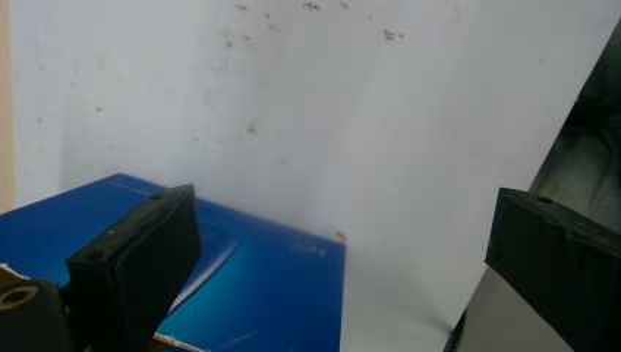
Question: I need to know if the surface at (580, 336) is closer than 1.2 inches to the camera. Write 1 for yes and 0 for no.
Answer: 0

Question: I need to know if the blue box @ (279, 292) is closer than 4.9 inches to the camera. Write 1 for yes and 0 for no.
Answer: 0

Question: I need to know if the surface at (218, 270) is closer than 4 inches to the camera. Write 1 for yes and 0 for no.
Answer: 0

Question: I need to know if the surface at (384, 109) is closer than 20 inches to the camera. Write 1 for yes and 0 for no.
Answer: 1

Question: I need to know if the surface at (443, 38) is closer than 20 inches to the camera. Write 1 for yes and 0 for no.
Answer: 1

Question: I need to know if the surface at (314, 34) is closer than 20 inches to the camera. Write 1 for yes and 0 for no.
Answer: 1

